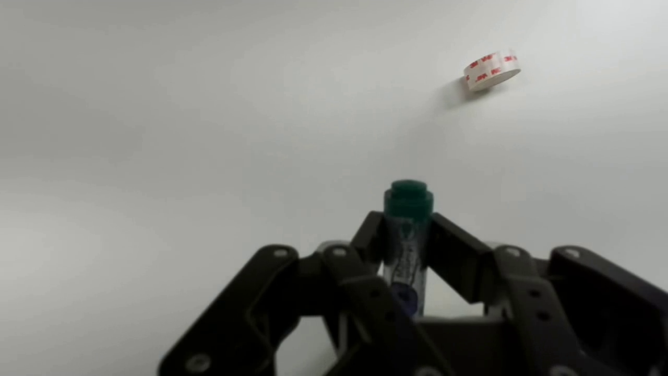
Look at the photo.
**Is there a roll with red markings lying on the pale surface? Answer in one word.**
Yes

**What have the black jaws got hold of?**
They are holding a marker with a green cap.

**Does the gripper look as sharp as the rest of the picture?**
No, the gripper in the foreground looks blurry, while the things farther away are clearer.

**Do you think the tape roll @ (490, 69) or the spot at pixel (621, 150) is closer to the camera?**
the tape roll @ (490, 69)

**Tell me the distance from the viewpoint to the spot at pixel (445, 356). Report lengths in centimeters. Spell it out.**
eight centimetres

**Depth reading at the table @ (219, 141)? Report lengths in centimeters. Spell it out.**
thirty-three centimetres

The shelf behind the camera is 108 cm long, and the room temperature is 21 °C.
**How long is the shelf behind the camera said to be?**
The shelf is said to be 108 cm long.

